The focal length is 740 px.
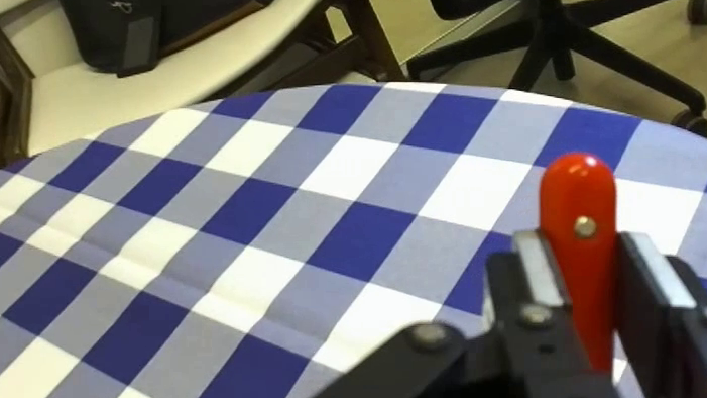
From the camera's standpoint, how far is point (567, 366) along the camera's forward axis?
107mm

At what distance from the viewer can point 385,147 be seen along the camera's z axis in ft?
1.33

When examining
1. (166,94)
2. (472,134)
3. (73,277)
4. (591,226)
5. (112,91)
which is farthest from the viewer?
(112,91)

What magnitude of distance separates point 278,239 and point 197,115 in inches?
6.47

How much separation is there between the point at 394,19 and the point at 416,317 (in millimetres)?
1732

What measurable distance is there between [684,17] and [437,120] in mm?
1424

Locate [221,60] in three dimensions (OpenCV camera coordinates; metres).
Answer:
(-0.164, -0.175, 0.957)

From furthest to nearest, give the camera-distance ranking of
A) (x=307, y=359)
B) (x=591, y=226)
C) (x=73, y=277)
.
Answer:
(x=73, y=277) > (x=307, y=359) > (x=591, y=226)

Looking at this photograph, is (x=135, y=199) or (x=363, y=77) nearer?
(x=135, y=199)

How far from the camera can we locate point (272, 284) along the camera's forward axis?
361 millimetres

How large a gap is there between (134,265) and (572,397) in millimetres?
354

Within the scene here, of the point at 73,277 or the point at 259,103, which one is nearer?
the point at 73,277

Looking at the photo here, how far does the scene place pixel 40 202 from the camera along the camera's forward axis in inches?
20.06

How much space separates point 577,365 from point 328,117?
0.35m

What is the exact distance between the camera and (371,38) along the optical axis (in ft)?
3.33

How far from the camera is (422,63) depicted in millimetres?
1692

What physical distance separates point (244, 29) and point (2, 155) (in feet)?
1.05

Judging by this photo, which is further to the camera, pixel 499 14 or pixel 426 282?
pixel 499 14

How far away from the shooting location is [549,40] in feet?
4.64

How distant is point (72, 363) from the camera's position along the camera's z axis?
1.239 feet

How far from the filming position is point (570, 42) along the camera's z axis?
55.99 inches

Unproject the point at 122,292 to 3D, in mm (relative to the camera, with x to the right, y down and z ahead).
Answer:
(-119, 49, 404)

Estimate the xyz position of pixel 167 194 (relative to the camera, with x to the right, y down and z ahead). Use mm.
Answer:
(-109, -3, 457)
